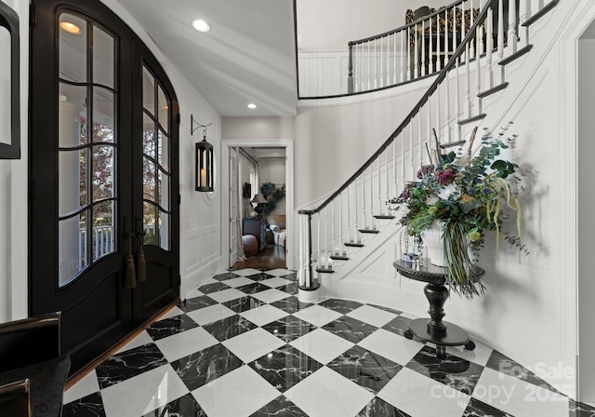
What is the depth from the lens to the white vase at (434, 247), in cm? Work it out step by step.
Edges: (433, 227), (438, 266)
Real size across the line of sight ≈ 29.7 cm
Size in pixels = sqrt((438 - 433)^2 + (266 - 227)^2) = 39 px
Focal length ≈ 270 px
Depth = focal length * real size / size in pixels = 270 * 29.7 / 39 = 205.6 cm
